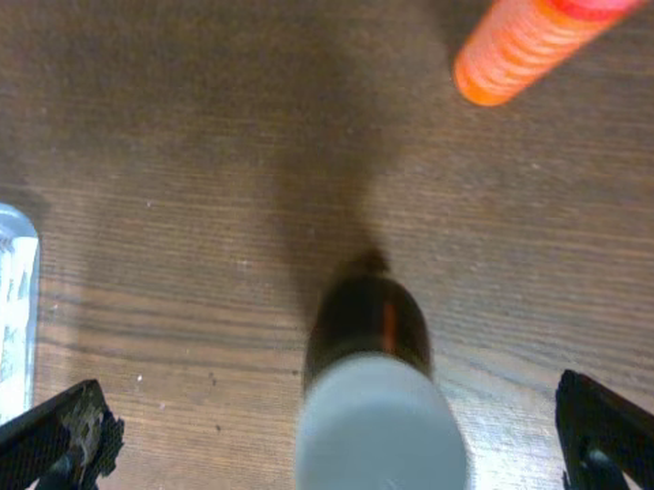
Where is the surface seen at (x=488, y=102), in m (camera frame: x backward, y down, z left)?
(-0.171, -0.055, -0.062)

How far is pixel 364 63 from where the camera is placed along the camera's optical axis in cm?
17.7

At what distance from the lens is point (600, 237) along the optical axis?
0.581 ft

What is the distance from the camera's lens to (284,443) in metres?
0.185

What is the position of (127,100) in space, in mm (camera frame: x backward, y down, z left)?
(-181, -61, 83)

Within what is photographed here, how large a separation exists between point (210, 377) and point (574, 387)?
5.57 inches

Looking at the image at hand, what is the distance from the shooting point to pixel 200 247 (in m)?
0.183

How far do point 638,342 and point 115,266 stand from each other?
216 mm

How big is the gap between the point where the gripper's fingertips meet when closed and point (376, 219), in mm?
99

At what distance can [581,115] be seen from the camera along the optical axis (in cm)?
17.5

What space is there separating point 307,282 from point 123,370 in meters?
0.088

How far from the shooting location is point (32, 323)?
18.2cm

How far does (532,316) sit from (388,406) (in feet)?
0.422

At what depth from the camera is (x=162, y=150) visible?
0.181 m

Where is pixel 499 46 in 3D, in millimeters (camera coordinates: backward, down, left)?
(-131, -59, -51)

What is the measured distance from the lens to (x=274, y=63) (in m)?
0.178

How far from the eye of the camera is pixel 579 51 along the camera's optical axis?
0.174 m

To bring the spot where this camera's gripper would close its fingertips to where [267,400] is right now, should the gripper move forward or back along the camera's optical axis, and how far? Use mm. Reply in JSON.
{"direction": "forward", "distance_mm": 90}

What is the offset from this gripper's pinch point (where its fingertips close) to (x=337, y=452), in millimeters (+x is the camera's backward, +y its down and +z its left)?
(24, -1, -5)

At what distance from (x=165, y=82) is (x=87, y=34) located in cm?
3.9

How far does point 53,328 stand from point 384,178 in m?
0.155

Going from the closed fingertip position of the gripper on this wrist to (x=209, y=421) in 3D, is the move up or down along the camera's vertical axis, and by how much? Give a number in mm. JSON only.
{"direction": "down", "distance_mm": 41}
